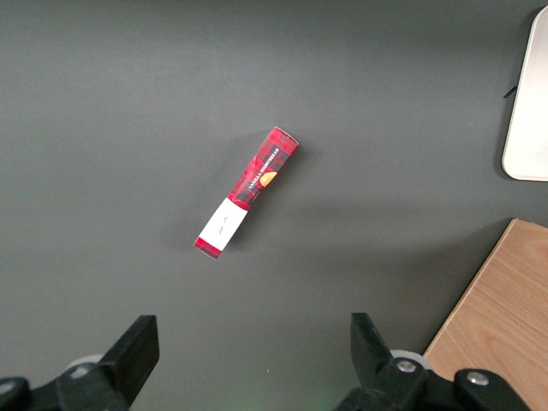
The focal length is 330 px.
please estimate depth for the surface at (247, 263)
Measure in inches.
23.1 in
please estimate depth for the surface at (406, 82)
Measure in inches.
20.2 in
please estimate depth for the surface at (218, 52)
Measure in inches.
19.7 in
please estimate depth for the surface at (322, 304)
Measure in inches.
24.1 in
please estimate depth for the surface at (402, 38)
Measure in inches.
19.6 in
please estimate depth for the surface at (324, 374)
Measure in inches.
25.8 in
